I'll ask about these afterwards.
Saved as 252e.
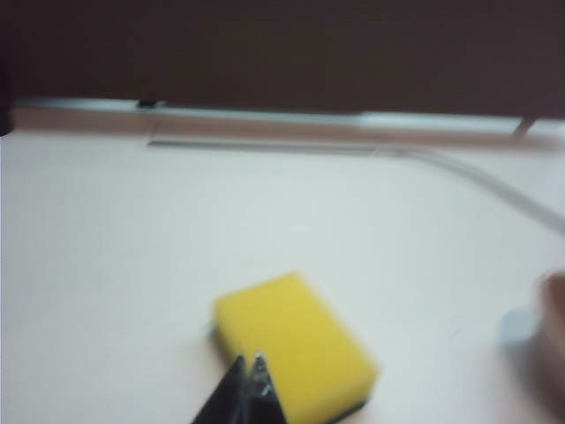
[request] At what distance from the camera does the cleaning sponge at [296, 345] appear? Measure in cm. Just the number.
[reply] 25.5
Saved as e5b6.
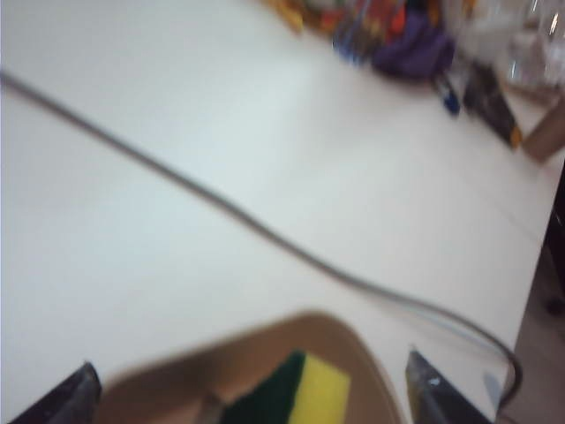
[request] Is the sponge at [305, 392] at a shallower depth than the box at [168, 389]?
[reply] yes
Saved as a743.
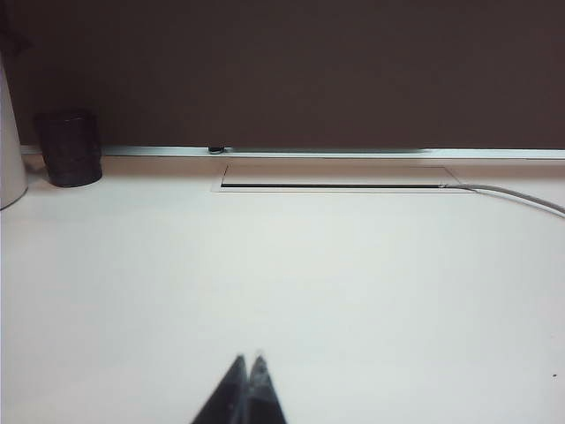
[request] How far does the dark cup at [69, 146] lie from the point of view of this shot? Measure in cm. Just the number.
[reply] 57.6
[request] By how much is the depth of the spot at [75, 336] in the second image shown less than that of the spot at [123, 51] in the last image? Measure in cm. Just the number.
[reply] 38.2
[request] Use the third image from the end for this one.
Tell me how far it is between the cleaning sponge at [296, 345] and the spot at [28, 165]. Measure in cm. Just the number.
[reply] 41.9
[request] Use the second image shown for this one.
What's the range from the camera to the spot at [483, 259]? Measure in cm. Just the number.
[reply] 47.2
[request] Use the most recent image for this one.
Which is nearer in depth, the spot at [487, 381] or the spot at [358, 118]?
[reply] spot at [487, 381]
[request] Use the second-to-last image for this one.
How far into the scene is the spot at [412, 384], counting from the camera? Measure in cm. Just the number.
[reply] 8.9
